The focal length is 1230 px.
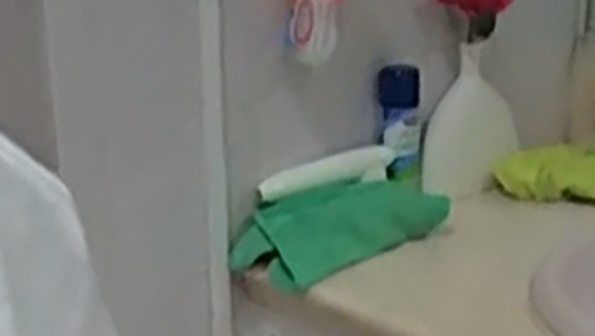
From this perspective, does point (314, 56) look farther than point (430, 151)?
No

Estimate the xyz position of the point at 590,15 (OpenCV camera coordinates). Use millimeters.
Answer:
(473, -246, 1977)

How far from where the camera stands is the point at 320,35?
1.454m

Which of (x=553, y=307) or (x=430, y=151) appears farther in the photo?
(x=430, y=151)

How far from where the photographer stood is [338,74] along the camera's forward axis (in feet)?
5.200

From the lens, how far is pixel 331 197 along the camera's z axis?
150.3 centimetres

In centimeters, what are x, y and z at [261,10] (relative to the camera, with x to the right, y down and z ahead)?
(-4.2, -18.5, 144.4)

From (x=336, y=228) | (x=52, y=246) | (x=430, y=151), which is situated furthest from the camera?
(x=430, y=151)

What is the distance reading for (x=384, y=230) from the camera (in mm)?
1449

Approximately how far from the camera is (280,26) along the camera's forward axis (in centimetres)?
145.6

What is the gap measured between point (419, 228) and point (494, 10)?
32.9 centimetres

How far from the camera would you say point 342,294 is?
1.390m

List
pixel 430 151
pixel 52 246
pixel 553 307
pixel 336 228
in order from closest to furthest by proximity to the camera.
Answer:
pixel 52 246
pixel 553 307
pixel 336 228
pixel 430 151

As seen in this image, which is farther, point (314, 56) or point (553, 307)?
point (314, 56)

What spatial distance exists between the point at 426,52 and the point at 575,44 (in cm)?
42.8

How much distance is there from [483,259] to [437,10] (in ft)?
1.279

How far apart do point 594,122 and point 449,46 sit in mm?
361

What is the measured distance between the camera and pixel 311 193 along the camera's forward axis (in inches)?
60.21

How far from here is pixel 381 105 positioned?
1624mm

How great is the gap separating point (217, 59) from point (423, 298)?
36.3cm

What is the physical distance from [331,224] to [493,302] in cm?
23.6

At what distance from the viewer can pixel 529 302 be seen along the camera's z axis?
4.164 ft

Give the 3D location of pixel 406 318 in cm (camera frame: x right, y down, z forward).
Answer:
(12.0, 16.6, 134.6)
